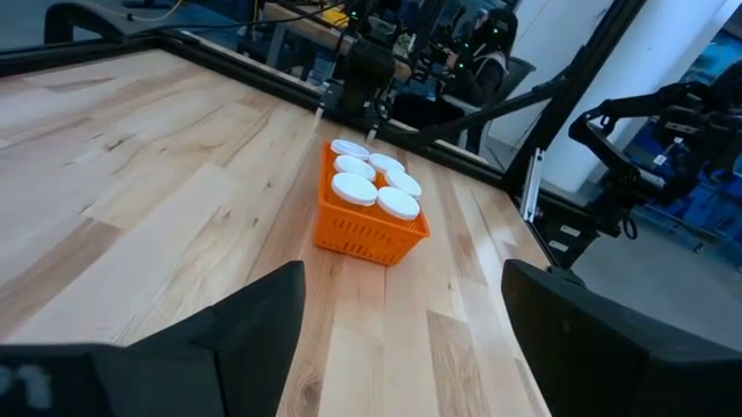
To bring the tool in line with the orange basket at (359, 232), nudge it left.
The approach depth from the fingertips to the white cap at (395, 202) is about 25.3 centimeters.
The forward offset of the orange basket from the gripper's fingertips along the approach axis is 23.2 centimeters.
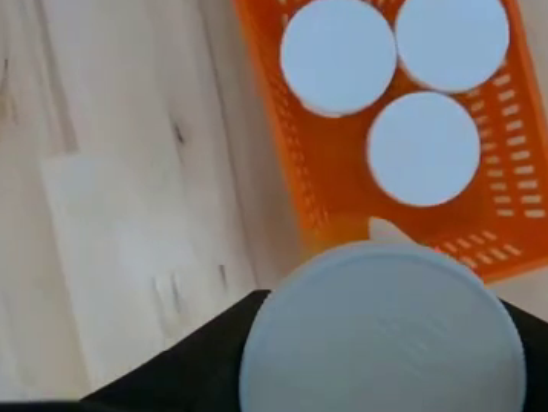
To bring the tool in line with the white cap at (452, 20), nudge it right.
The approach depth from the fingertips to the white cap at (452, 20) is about 11.3 centimeters.
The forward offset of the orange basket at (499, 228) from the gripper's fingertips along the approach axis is 14.4 centimeters.
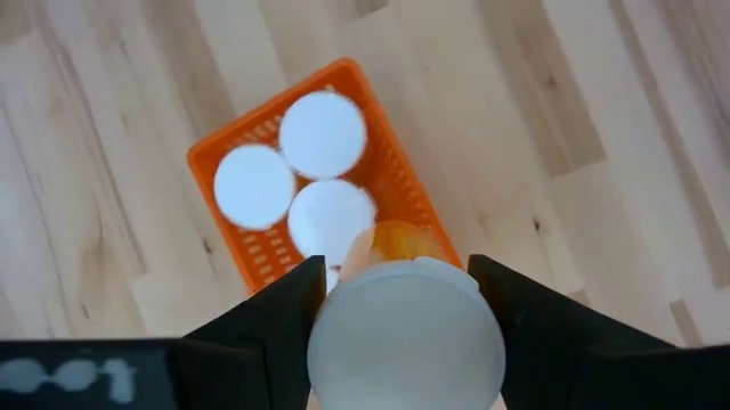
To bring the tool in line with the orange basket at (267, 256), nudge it left.
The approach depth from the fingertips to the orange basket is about 10.9 centimeters.
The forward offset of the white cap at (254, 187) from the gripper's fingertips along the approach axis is 9.1 centimeters.
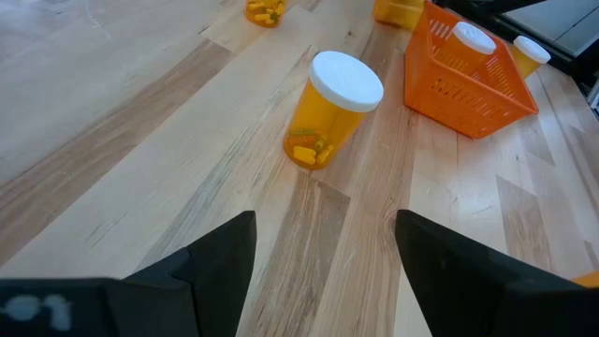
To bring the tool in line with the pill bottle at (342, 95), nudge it right.
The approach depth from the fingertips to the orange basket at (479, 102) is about 19.1 centimeters.
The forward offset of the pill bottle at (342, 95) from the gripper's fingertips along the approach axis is 6.8 centimeters.
